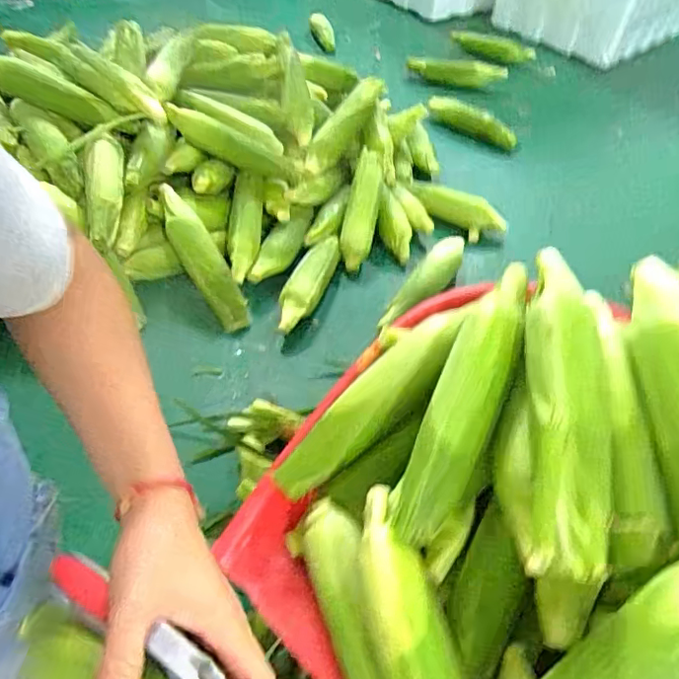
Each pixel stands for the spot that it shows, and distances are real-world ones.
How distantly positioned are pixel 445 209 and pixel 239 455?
636 mm

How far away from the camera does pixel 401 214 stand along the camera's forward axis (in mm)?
1033

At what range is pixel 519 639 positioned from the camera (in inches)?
17.71

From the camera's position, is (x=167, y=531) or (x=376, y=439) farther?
(x=376, y=439)

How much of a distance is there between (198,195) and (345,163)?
26.5 centimetres

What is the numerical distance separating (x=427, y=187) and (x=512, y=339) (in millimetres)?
690

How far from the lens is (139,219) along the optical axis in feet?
2.88

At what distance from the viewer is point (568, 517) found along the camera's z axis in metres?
0.37

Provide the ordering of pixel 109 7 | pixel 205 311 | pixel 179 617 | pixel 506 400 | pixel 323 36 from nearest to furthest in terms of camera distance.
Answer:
pixel 179 617
pixel 506 400
pixel 205 311
pixel 323 36
pixel 109 7

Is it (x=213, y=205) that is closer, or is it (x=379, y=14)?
(x=213, y=205)

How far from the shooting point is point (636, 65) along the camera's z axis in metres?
1.73

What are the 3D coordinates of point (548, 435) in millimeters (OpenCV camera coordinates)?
(144, 66, 391)

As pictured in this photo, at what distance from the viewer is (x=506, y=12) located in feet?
6.21

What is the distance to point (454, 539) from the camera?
1.622 ft

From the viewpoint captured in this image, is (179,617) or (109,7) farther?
(109,7)

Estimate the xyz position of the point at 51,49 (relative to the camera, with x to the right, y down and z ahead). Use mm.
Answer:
(-497, -500, 977)

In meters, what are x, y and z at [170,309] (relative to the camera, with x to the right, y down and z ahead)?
(-0.263, -0.047, 0.879)

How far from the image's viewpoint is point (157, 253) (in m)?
0.91

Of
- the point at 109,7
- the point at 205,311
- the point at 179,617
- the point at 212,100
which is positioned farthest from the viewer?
the point at 109,7

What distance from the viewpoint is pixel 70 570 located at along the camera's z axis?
1.087 ft

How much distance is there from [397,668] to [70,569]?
0.23 meters

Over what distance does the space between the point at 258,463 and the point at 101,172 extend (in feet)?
1.69

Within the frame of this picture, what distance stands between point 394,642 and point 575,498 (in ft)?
0.54
